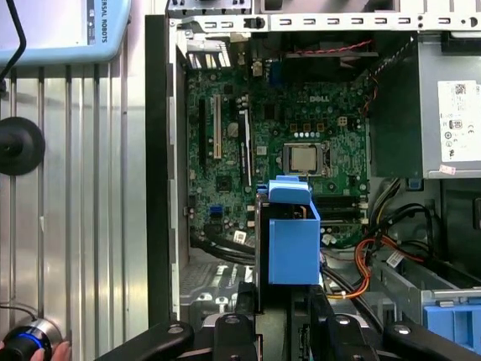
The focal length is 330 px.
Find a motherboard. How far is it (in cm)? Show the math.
Position in the image: (258, 129)
Endpoints: (189, 154), (366, 152)
Size in pixels = sqrt((366 - 189)^2 + (154 - 152)^2) = 177 px
Real size ≈ 24.2 cm
Depth = focal length * real size / size in pixels = 330 * 24.2 / 177 = 45.1 cm
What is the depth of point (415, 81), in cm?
32.5
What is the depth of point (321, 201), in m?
0.446
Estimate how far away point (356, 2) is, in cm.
47.5
